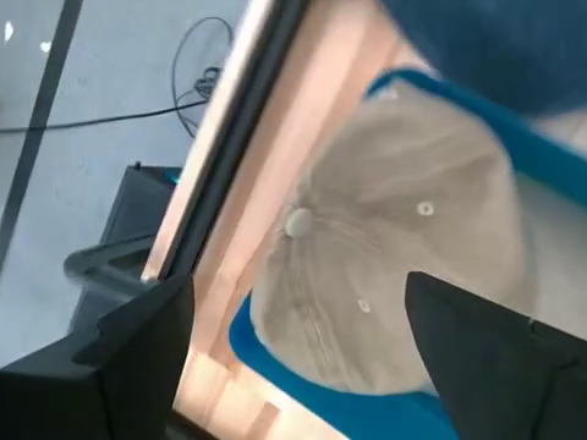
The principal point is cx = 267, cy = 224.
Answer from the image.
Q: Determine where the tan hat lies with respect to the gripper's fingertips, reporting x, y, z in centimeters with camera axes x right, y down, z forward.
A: (5.8, -2.7, 9.2)
